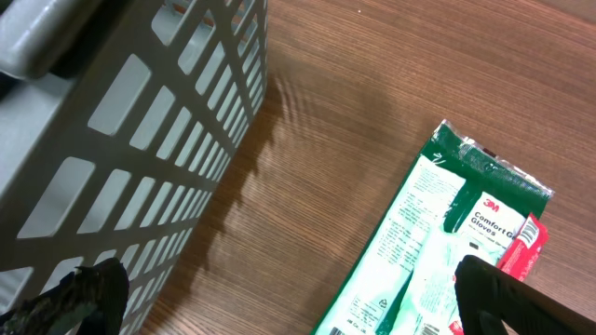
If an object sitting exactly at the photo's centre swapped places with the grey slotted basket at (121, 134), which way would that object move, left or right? left
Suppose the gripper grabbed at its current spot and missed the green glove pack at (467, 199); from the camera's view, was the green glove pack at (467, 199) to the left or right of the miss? right
